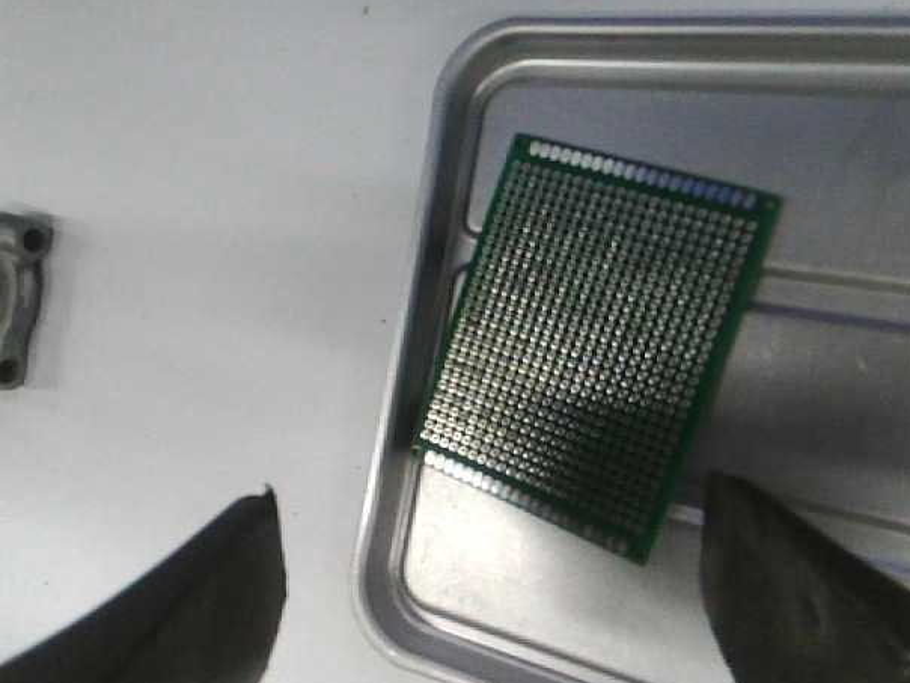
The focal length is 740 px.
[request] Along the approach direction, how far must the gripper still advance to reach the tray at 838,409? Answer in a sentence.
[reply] To be level with the tray at 838,409, the gripper must still advance 2.6 cm.
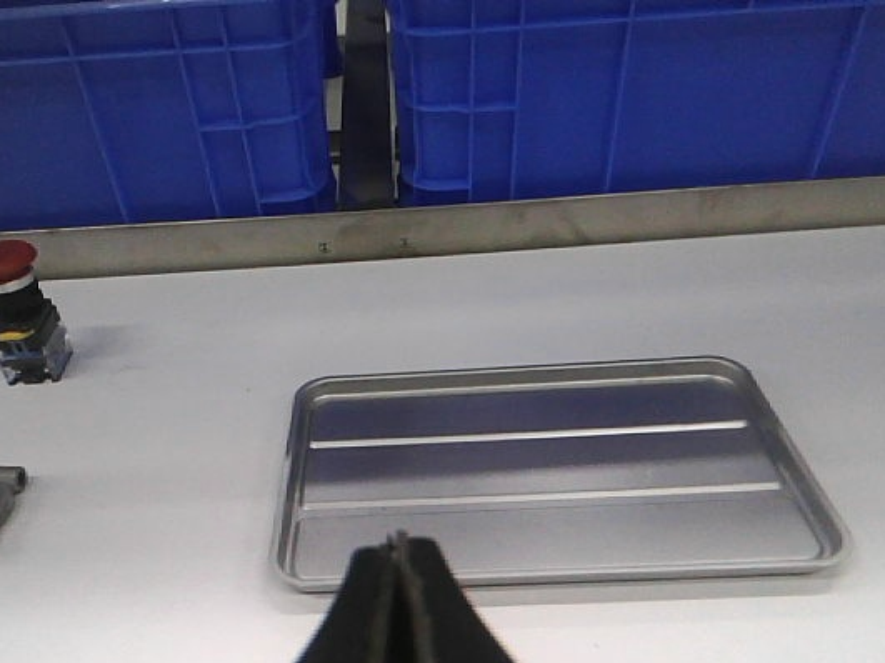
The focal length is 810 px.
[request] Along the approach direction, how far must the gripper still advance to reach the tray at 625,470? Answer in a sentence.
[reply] To be level with the tray at 625,470, the gripper must still advance 23.5 cm.
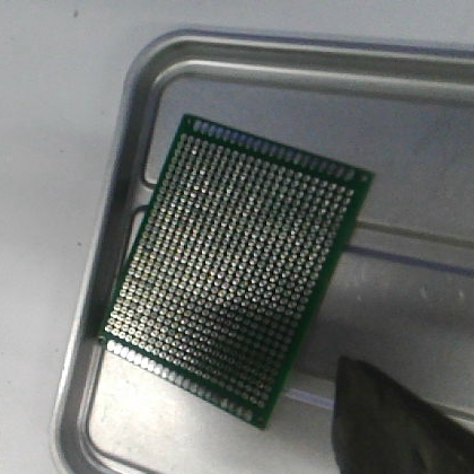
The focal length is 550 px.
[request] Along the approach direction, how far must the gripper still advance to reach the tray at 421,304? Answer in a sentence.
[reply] To be level with the tray at 421,304, the gripper must still advance 3.1 cm.
